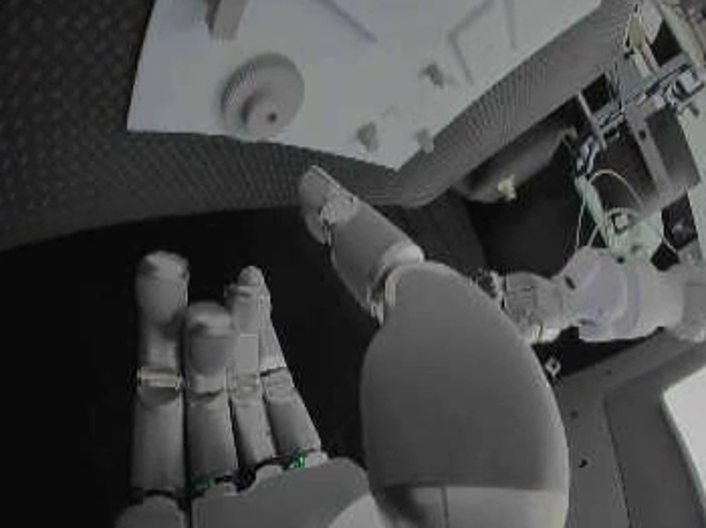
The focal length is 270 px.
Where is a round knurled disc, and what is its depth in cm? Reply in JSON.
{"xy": [265, 95], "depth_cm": 15.4}
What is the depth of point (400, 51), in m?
0.189
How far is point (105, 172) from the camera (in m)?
0.145
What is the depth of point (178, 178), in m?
0.200
